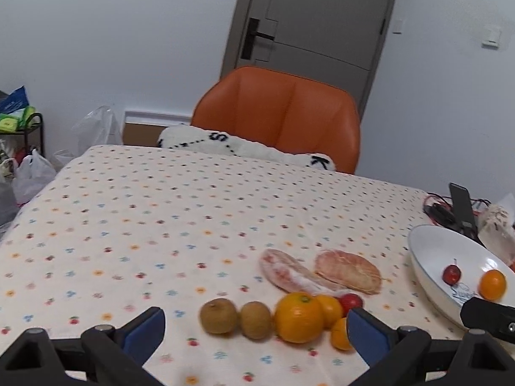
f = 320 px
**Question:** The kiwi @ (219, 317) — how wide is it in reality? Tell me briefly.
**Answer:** Just about 0.027m.

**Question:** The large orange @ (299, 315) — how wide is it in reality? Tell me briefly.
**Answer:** Just about 0.036m.

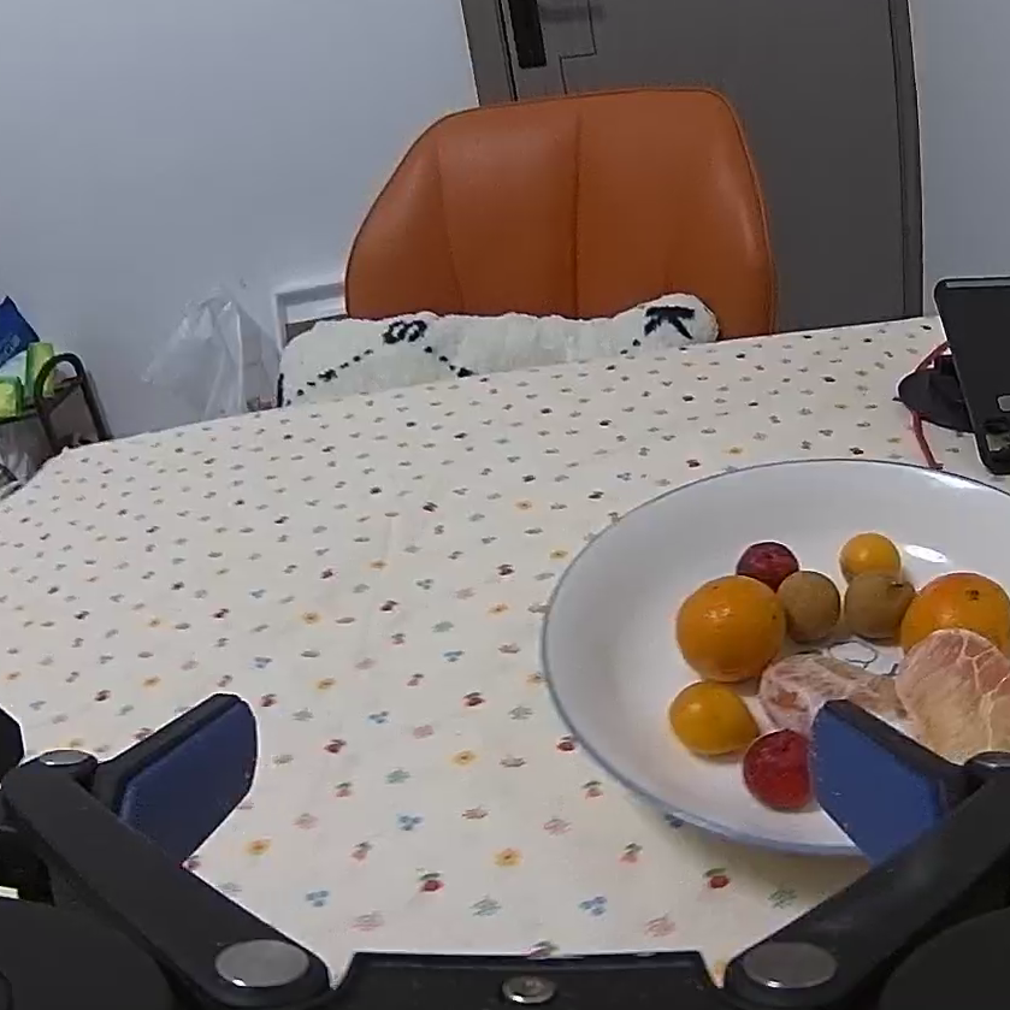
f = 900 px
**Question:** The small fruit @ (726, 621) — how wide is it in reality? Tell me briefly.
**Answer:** Just about 0.037m.

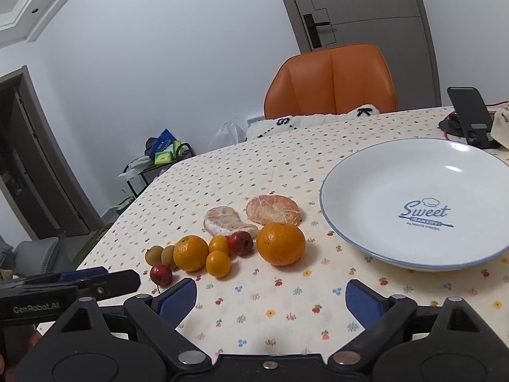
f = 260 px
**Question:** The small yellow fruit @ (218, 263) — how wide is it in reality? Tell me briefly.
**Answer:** Just about 0.025m.

